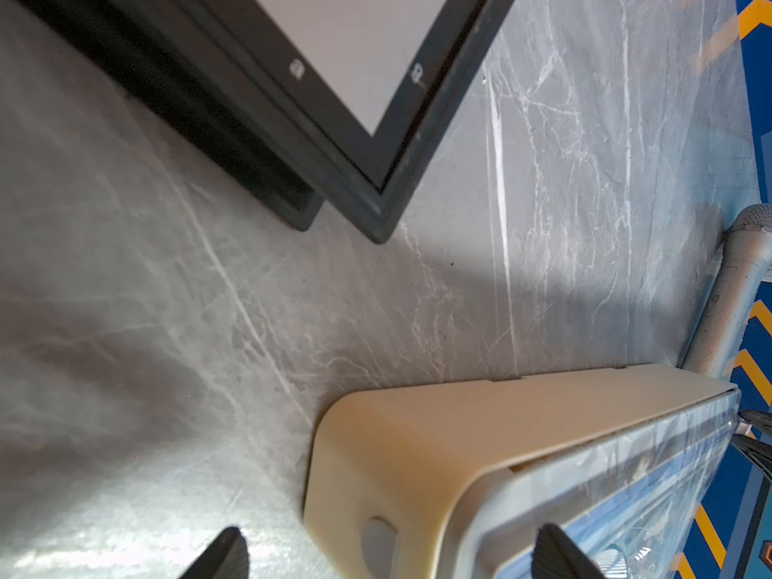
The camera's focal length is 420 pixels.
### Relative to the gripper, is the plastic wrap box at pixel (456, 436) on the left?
No.

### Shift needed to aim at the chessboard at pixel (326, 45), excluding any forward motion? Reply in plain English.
Move the gripper 0.012 m left and 0.094 m up.

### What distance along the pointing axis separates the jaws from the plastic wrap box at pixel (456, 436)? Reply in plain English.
Something like 0.026 m.

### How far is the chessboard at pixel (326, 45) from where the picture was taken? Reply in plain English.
That's 0.074 m.

